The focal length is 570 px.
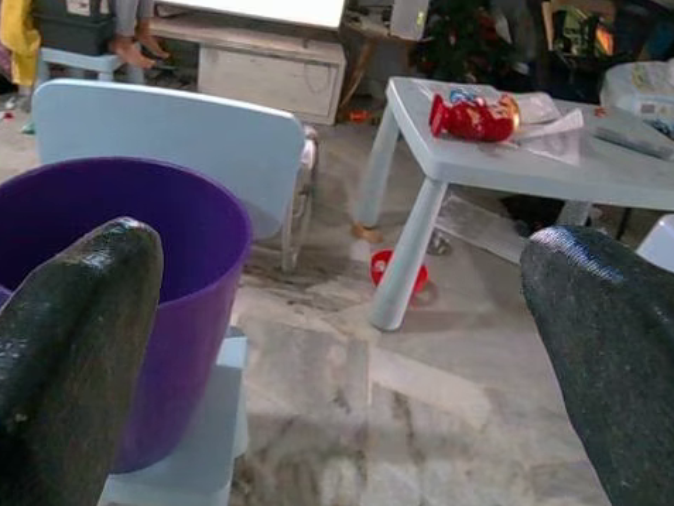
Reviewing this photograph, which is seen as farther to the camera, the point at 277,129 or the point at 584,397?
the point at 277,129

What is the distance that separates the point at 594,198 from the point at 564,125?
22.3cm

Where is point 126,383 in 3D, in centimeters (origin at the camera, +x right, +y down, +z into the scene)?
(-3.2, 2.0, 8.5)

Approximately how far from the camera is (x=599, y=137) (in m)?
1.435

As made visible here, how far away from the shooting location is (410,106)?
1.371m

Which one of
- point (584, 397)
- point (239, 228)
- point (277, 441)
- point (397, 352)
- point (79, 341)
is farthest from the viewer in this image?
point (397, 352)

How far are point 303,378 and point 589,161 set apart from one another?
2.578 feet

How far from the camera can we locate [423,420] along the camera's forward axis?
1202 mm

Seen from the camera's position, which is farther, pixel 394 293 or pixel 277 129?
pixel 394 293

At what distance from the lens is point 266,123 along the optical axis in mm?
763

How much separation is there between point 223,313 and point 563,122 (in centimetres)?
107.9

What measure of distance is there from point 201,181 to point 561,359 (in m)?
0.628

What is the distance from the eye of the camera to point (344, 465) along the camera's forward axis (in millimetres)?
1084

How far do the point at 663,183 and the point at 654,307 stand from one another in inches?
54.35

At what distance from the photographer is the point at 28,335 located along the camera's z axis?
0.061 meters

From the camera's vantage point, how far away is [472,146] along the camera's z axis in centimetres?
124.4

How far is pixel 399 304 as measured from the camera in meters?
1.345

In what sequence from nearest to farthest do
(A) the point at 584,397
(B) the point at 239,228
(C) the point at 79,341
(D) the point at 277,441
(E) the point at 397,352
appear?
(C) the point at 79,341, (A) the point at 584,397, (B) the point at 239,228, (D) the point at 277,441, (E) the point at 397,352

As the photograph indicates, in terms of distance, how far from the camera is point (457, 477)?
3.655ft

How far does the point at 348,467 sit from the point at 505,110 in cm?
78.8

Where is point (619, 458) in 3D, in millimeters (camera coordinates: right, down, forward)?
(37, 27, 80)

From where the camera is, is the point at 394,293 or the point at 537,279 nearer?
the point at 537,279

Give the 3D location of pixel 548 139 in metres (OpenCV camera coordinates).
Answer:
(0.483, -0.263, 1.336)
